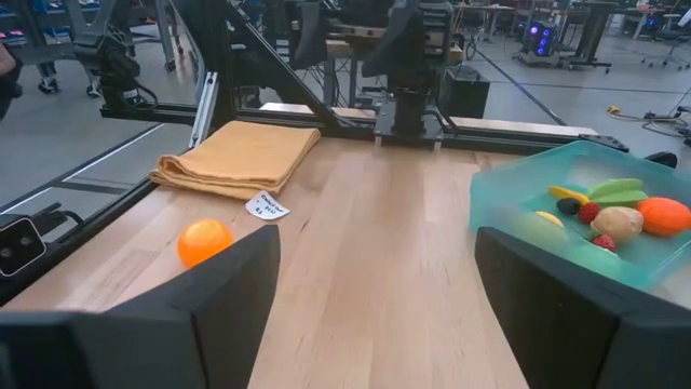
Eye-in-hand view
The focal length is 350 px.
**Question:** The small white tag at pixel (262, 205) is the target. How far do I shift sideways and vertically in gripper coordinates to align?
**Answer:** Left: 11.6 centimeters, down: 12.0 centimeters.

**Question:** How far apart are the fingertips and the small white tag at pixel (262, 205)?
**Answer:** 36.0 centimeters.

